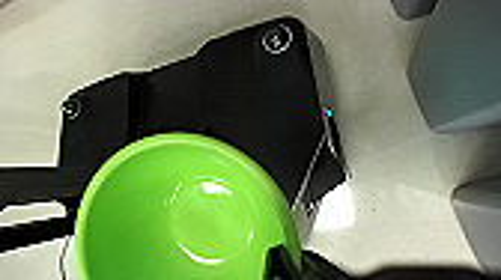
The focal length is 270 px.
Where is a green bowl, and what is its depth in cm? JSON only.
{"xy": [186, 210], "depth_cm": 17.8}
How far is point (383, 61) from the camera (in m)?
0.692
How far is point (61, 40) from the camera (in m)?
1.156
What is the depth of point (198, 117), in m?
0.560
